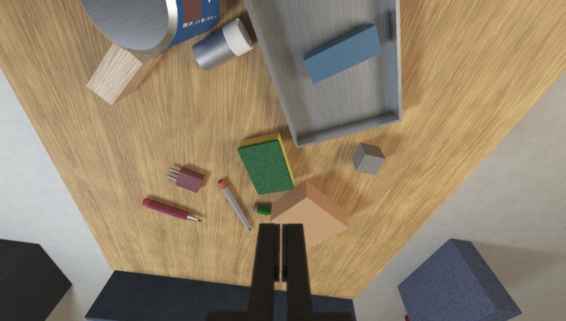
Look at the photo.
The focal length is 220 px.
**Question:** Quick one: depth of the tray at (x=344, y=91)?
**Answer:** approximately 11.7 inches

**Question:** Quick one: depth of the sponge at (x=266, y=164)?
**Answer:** approximately 13.5 inches

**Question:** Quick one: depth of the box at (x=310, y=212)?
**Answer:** approximately 15.1 inches

